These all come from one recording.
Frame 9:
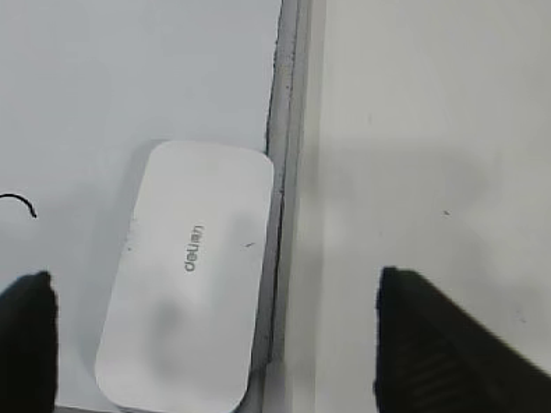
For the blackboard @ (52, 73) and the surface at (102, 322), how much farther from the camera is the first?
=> 7.7 cm.
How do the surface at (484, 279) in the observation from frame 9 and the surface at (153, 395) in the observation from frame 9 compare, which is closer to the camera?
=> The surface at (153, 395) in the observation from frame 9.
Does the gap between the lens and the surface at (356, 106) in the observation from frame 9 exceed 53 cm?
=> No.
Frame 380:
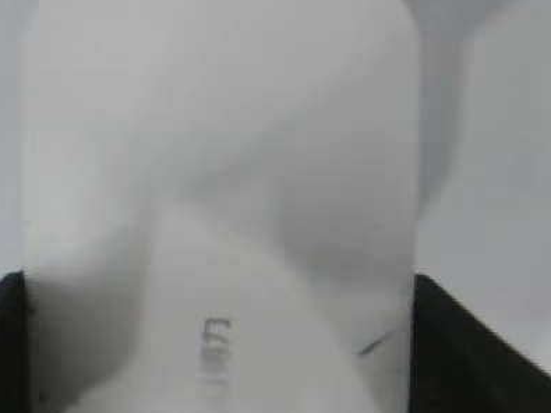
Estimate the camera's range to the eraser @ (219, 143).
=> 10.3 cm.
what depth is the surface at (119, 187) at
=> 10.2 cm.
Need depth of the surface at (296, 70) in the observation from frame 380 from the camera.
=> 10.1 cm.
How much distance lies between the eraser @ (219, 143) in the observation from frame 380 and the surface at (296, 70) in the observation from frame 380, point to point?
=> 1.6 cm.
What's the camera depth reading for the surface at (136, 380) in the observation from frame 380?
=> 10.9 cm.
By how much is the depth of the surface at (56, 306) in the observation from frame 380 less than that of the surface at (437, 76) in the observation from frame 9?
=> 31.9 cm.
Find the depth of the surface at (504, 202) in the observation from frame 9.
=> 37.9 cm.
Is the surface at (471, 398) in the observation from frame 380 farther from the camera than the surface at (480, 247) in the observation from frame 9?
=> No.
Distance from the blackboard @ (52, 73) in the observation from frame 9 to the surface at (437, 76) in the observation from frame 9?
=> 23.1 cm.
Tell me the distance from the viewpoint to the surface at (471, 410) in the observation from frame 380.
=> 8.7 cm.
